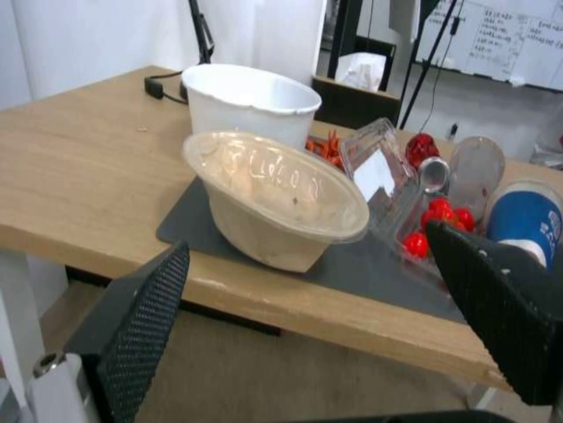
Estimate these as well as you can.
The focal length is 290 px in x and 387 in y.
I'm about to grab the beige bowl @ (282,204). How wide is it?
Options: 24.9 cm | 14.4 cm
14.4 cm
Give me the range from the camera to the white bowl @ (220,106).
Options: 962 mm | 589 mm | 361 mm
361 mm
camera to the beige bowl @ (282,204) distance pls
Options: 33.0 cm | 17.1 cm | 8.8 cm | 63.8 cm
33.0 cm
